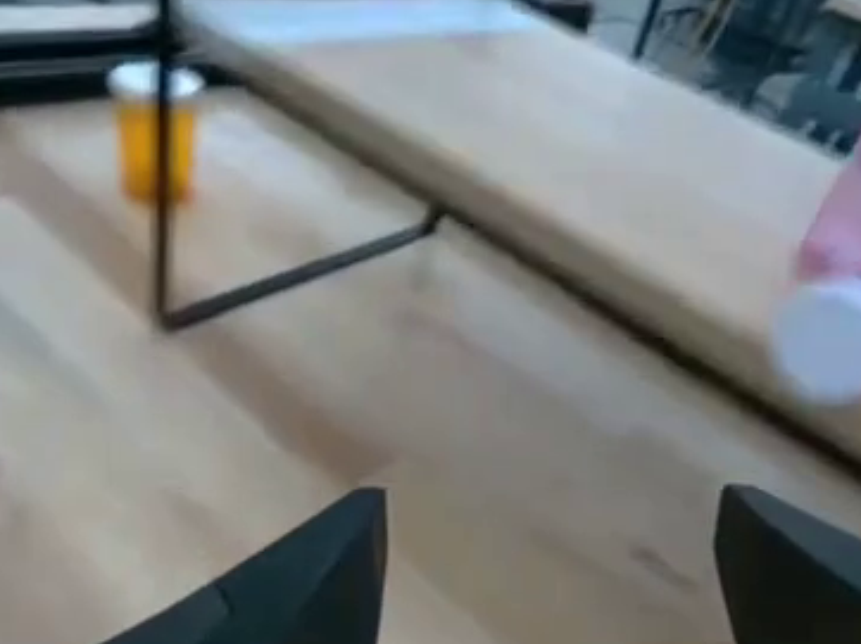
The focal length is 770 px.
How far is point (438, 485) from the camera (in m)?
0.34
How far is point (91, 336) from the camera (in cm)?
34.8
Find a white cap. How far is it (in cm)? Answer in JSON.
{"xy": [840, 324], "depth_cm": 17.0}
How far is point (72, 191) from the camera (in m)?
0.44
